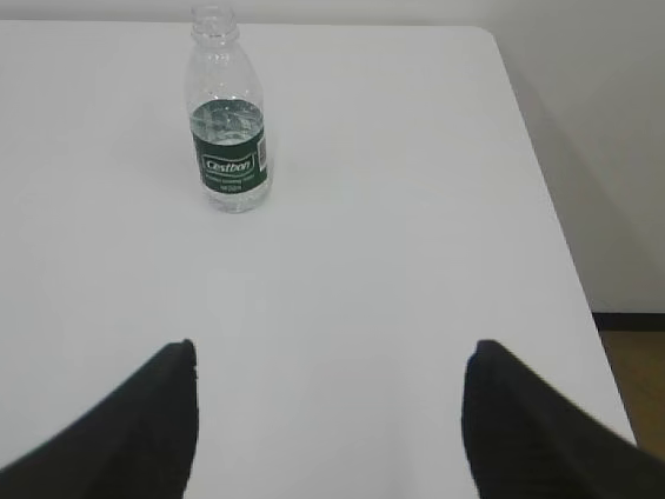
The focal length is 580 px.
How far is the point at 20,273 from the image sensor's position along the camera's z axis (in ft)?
1.47

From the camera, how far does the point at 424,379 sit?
411 millimetres

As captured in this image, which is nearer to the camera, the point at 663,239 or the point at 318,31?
the point at 318,31

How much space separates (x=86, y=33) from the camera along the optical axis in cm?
65.5

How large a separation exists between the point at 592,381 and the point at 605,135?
1.794 ft

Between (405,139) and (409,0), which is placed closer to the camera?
(405,139)

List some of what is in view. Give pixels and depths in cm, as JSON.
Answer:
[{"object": "brown strip", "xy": [653, 379], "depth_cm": 128.1}, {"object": "bottle", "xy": [228, 119], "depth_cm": 43.0}]

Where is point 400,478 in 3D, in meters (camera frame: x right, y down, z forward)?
(0.043, 0.144, 0.368)

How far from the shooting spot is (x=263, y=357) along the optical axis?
41.6 centimetres

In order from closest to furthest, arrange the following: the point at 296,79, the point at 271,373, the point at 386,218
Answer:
1. the point at 271,373
2. the point at 386,218
3. the point at 296,79

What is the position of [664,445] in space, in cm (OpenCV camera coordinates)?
(67.6, 39.9, 119.0)

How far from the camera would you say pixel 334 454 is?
0.38 m

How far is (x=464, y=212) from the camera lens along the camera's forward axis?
51.8cm

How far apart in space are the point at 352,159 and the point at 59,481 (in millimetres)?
500

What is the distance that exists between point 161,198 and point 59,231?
8.6cm

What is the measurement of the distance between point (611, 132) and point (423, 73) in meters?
0.36

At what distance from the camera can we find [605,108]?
0.81 metres

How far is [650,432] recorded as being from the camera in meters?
1.21
